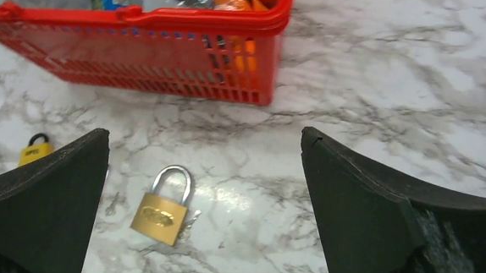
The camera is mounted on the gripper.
**Question:** Tell me how far into the scene the padlock located at [159, 217] sits, measured from the camera. Reply in plain English.
**Answer:** About 17.2 in from the camera.

**Question:** Please, the length of the padlock located at [159, 217]? Reply in plain English.
**Answer:** About 3.9 in.

**Question:** Estimate how far from the lens the red basket is. Reply in plain English.
**Answer:** Roughly 14.8 in.

